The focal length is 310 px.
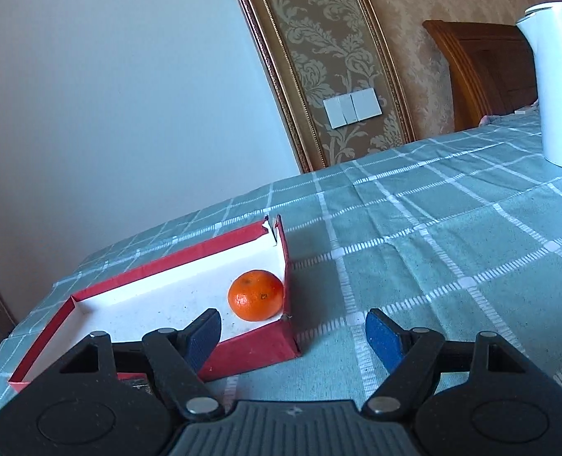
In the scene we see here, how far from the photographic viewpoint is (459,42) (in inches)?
32.67

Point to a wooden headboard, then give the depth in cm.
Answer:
(483, 72), 84.4 cm

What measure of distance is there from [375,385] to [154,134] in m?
0.875

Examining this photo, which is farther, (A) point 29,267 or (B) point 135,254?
(A) point 29,267

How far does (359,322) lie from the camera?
0.201 meters

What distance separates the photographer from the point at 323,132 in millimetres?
854

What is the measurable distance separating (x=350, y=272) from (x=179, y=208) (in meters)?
0.737

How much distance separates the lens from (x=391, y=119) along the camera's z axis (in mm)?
888

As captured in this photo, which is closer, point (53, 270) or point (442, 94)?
point (53, 270)

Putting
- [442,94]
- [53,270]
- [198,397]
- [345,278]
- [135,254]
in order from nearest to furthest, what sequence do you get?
[198,397] < [345,278] < [135,254] < [53,270] < [442,94]

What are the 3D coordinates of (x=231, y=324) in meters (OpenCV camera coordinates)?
(-0.043, 0.082, 0.254)

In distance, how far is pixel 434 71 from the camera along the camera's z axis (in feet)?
3.053

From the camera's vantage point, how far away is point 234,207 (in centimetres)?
60.9

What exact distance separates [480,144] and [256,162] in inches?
24.28

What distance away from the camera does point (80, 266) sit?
26.54 inches

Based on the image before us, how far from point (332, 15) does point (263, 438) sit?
3.277ft

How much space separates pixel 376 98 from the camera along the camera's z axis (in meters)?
0.858

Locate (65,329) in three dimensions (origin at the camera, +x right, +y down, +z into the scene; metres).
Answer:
(-0.291, 0.131, 0.326)
